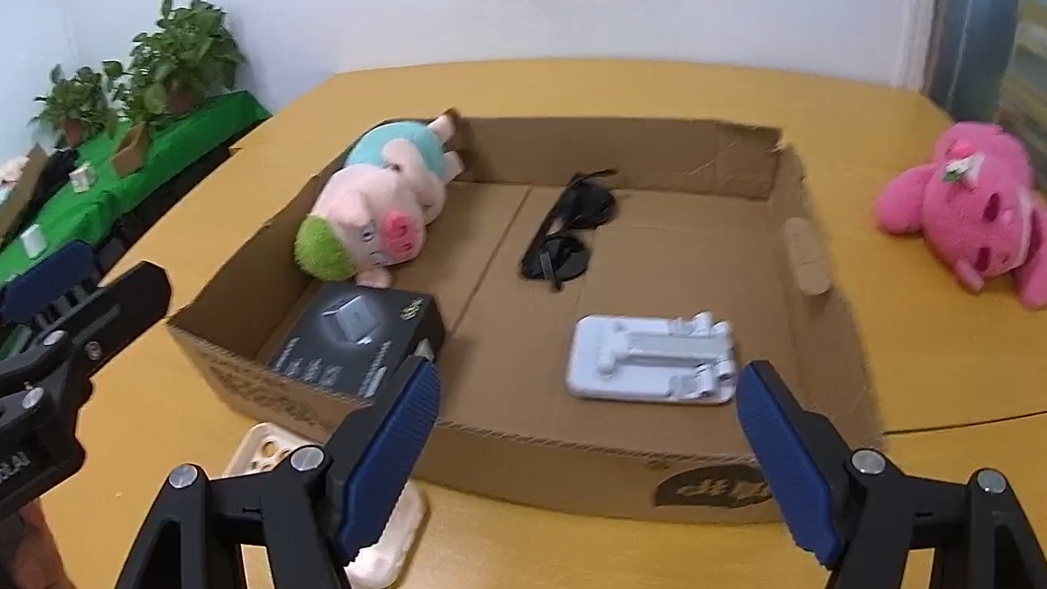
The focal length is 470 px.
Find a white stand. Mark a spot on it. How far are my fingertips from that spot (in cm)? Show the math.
Where the fingertips would meet: pixel (592, 363), depth: about 12.9 cm
White stand: pixel (652, 358), depth: about 28.8 cm
Ahead = object depth - fingertip depth = 28.8 - 12.9 = 15.9 cm
Right of the fingertips: about 3.9 cm
Down from the fingertips: about 4.2 cm
Straight-line distance = sqrt(ahead^2 + right^2 + down^2) = sqrt(15.9^2 + 3.9^2 + 4.2^2) = 16.9 cm
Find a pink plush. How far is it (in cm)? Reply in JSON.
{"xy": [967, 208], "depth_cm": 32.3}
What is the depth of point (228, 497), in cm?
5.8
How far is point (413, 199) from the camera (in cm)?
37.2
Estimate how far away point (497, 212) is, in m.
0.455
